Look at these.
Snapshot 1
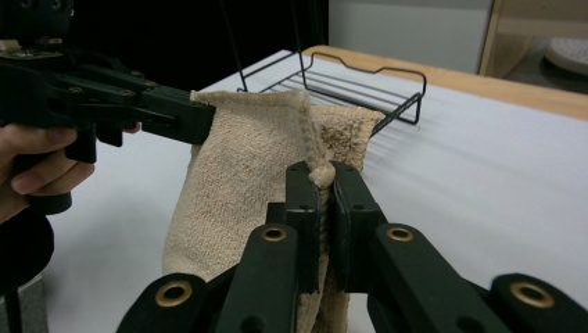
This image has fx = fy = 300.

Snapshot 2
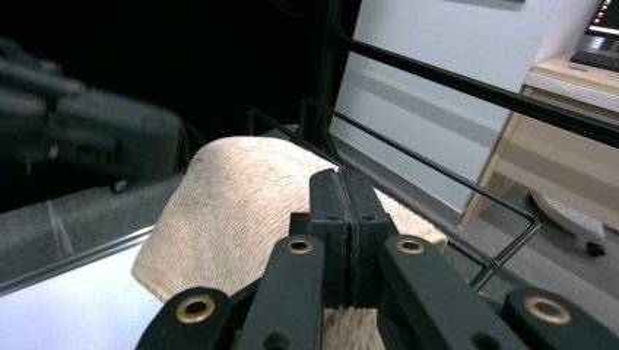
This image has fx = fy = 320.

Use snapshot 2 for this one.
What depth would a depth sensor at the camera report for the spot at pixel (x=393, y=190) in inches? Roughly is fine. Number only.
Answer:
65
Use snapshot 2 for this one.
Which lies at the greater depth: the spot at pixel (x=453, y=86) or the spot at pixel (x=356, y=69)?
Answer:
spot at pixel (x=356, y=69)
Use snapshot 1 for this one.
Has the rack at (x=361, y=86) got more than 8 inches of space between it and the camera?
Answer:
Yes
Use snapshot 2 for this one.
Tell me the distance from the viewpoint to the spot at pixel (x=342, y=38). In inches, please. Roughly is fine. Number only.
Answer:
50
